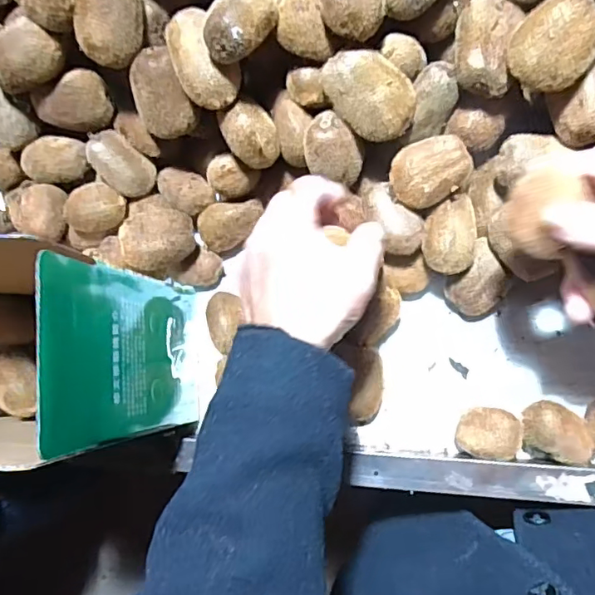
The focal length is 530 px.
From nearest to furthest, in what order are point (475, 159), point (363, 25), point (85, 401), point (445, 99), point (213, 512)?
point (213, 512) → point (85, 401) → point (363, 25) → point (445, 99) → point (475, 159)

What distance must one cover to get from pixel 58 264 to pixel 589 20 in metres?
0.38

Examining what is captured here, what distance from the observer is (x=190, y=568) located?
281 mm

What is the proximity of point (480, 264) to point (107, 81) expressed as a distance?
365 mm

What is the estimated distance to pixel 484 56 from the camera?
388 millimetres

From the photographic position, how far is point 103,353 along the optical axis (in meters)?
0.36

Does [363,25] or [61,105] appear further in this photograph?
[61,105]

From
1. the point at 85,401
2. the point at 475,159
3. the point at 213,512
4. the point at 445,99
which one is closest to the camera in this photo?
the point at 213,512

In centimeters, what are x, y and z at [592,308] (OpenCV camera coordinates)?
(18.3, 0.7, 31.7)

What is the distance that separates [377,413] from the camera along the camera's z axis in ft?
1.56

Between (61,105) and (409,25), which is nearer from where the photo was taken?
(409,25)

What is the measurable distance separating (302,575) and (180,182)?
34.8 centimetres

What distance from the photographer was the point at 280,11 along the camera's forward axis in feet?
1.31

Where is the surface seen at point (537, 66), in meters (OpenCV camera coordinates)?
(0.167, -0.161, 0.362)

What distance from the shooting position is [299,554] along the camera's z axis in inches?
11.68

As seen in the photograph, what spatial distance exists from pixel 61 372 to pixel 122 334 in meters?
0.07

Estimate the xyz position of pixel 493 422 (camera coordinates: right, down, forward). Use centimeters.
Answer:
(16.4, 10.5, 43.3)

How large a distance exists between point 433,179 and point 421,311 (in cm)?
13.1

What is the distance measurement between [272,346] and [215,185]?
21.6 cm

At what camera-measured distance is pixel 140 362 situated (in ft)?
1.32

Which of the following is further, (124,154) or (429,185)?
(124,154)

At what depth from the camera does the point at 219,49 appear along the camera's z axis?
1.245 feet

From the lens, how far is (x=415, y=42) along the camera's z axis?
1.348 feet
